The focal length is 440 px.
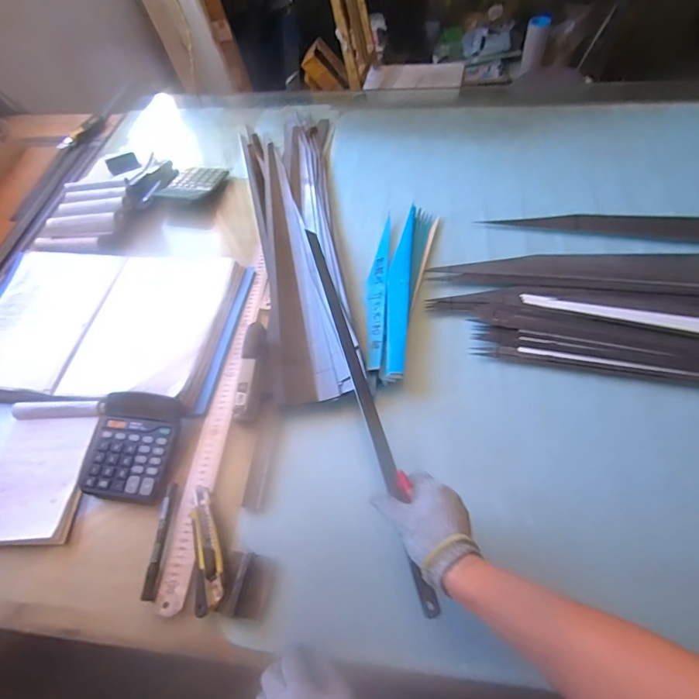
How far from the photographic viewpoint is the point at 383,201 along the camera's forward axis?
3.086 ft

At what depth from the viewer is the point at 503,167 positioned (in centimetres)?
95.6

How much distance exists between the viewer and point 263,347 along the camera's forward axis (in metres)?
0.691

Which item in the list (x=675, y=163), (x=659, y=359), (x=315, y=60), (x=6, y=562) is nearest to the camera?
(x=6, y=562)

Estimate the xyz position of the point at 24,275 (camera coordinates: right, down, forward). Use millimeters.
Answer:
(-646, -147, 878)

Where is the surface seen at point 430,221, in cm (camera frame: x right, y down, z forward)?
(16.1, -25.5, 87.9)

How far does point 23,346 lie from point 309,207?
583mm

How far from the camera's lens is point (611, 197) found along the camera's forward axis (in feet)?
3.115

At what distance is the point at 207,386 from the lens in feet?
2.273

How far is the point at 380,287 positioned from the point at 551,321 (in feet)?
0.939

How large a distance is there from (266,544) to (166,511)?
0.459ft

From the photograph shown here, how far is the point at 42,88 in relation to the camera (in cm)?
159.3

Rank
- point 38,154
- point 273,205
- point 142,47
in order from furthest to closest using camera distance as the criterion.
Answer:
point 142,47 → point 38,154 → point 273,205

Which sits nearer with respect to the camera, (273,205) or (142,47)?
(273,205)

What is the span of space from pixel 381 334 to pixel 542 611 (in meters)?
0.436

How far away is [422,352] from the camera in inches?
28.71

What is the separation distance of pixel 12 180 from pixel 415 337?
1.192 meters

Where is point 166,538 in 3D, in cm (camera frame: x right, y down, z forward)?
(-23.7, 24.4, 57.2)

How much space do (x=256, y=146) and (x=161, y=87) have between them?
1355 millimetres

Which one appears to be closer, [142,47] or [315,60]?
[142,47]

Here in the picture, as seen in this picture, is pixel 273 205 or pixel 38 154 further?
pixel 38 154

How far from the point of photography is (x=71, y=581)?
0.554m

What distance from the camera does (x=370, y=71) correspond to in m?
2.174
